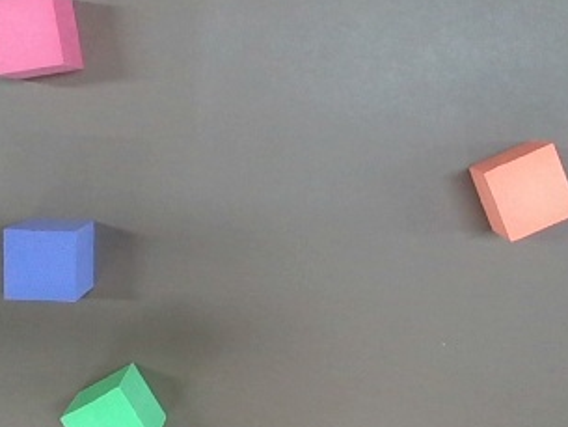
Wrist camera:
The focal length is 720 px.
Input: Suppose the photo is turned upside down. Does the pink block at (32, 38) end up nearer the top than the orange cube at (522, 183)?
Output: no
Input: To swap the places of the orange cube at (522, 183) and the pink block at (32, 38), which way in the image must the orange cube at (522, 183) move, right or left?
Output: left
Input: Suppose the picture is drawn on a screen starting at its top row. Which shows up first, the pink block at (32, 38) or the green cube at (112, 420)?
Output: the pink block
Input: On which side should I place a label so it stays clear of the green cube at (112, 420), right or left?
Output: right
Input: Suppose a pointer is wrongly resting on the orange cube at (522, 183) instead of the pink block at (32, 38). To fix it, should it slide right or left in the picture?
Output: left
